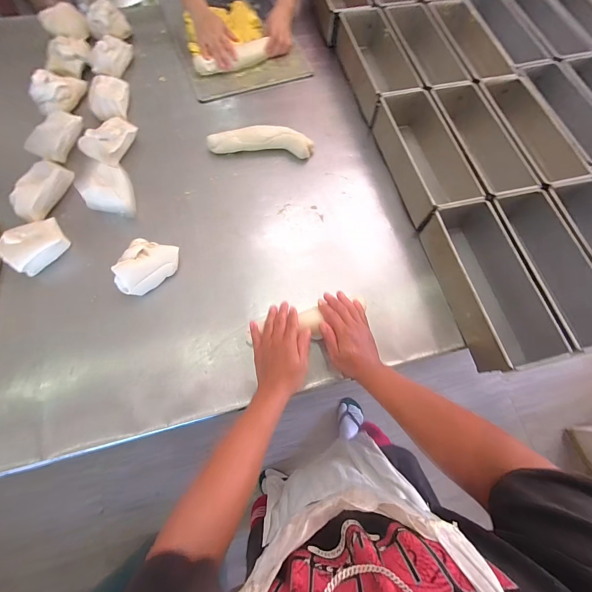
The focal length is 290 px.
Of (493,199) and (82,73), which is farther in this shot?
(82,73)

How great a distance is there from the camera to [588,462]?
4.191ft

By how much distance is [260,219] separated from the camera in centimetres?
65.2

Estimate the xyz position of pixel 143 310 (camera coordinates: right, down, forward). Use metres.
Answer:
(-0.303, 0.029, 0.571)

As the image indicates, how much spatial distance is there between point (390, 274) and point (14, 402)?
0.729 meters

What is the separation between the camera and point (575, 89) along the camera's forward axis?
2.361 feet

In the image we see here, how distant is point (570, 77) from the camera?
2.378ft

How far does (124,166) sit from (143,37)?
51.3cm

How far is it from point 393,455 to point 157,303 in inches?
22.15

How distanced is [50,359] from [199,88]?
760 mm

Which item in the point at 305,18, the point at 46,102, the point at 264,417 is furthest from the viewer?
the point at 305,18

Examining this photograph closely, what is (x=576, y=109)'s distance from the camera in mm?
725

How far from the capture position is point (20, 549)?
1.216m

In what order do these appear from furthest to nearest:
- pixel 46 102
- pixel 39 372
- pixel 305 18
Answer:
pixel 305 18
pixel 46 102
pixel 39 372

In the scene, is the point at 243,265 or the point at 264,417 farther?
the point at 243,265

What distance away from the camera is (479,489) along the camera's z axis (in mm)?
325

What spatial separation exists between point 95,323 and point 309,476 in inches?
20.69

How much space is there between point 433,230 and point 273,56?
707 millimetres

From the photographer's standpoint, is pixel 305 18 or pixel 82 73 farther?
pixel 305 18

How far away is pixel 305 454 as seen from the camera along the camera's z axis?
124.6 cm

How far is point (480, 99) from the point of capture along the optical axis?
2.240 ft

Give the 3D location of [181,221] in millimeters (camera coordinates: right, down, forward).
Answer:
(-255, -165, 640)

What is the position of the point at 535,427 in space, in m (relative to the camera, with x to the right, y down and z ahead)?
(1.180, 0.649, 1.422)
